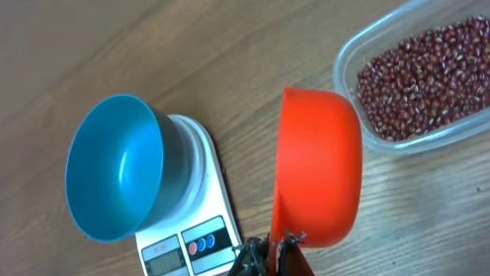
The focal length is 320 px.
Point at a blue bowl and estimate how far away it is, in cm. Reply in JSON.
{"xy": [128, 169], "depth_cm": 43.1}
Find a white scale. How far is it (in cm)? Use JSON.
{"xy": [188, 252], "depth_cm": 39.3}
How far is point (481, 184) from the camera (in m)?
0.285
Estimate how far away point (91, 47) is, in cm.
57.9
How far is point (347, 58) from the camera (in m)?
0.292
